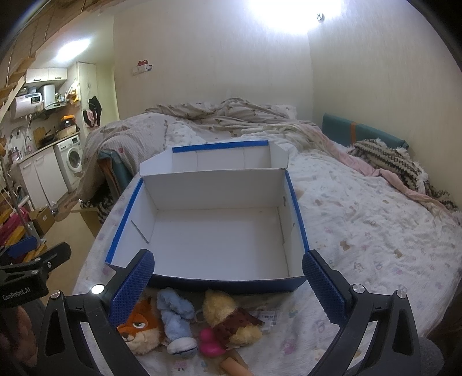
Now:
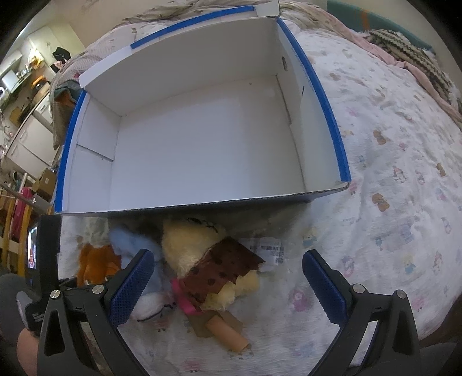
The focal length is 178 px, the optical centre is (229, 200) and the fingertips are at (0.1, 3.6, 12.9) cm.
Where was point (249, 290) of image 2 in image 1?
[255, 338]
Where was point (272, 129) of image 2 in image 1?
[271, 245]
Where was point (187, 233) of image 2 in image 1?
[225, 298]
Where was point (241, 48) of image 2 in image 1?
[259, 187]
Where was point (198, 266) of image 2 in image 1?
[232, 314]
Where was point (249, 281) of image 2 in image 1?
[256, 331]
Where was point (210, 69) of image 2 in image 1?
[235, 197]
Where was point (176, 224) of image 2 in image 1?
[217, 292]
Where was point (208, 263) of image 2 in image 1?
[238, 313]
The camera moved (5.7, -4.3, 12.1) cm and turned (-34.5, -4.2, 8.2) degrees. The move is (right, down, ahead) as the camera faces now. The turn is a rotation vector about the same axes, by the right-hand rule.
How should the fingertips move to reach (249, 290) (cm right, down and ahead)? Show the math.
Match in image 1: (255, 338)
Lens distortion: too large to triangulate
Depth ≈ 15.9 cm
Right of the camera ≈ 2.0 cm
Down from the camera ≈ 8.8 cm
Offset = (right, down, depth) - fingertips = (2.0, 8.8, 15.9) - (0.1, 3.6, 12.9) = (1.9, 5.2, 3.0) cm
Between the fingers? no
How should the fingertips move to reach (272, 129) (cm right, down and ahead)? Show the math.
Match in image 1: (271, 245)
Lens distortion: small
Without the rotation = (271, 245) rotated by (34.5, 4.2, -8.2) degrees = (286, 126)
Parallax in x = 286 - 272 = 14 px
Pixels from centre = 286 - 229 = 57 px
Depth = (focal length × move right - pixels from centre × move ahead) / parallax = (178 × 5.7 - 57 × 12.1) / 14 = (1014.6 - 689.7) / 14 = 324.9 / 14 = 23.2 cm
Right of the camera ≈ 6.0 cm
Down from the camera ≈ -10.1 cm
Offset = (right, down, depth) - fingertips = (6.0, -10.1, 23.2) - (0.1, 3.6, 12.9) = (5.9, -13.7, 10.3) cm
Between the fingers? no
